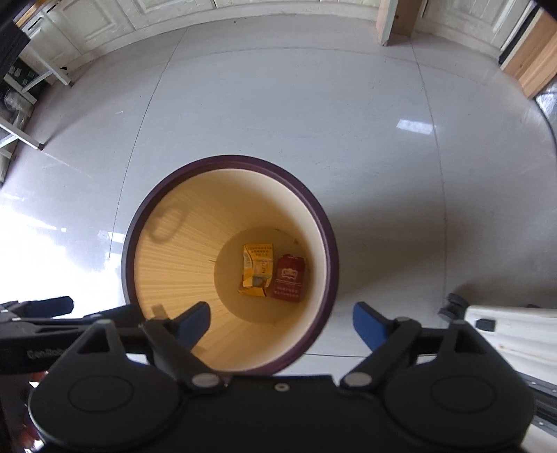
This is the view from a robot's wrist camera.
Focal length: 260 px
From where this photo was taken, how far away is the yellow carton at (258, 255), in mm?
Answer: 471 mm
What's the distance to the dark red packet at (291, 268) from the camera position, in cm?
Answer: 46.1 cm
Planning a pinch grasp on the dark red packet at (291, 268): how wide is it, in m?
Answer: 0.050 m
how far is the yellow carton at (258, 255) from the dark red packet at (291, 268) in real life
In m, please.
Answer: 0.064 m
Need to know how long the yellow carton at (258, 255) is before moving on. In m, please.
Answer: 0.096 m
